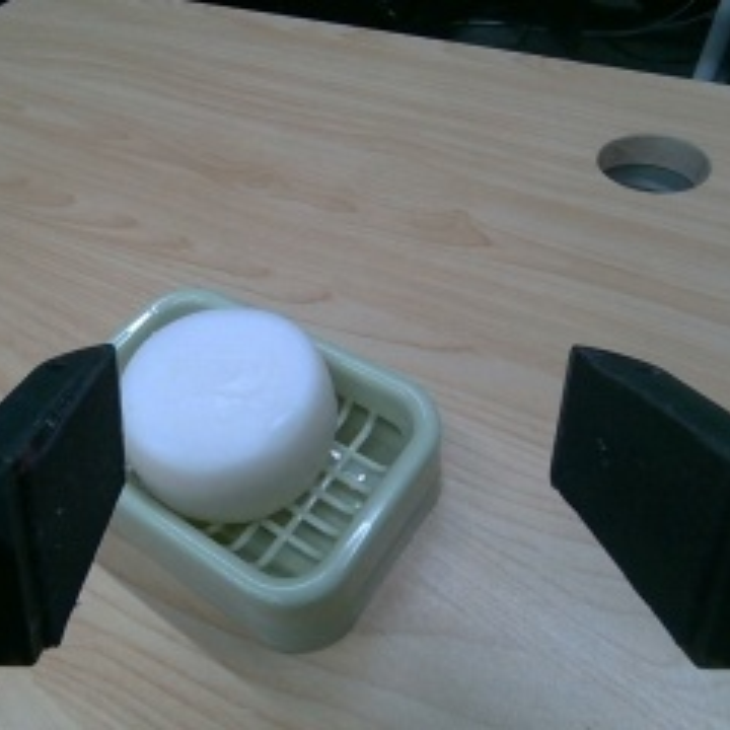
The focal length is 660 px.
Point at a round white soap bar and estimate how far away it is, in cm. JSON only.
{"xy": [226, 384], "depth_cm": 19.5}
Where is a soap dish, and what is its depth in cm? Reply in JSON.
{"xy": [287, 570], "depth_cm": 19.0}
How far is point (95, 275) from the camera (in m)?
0.32
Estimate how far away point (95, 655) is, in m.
0.20
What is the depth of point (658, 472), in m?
0.08
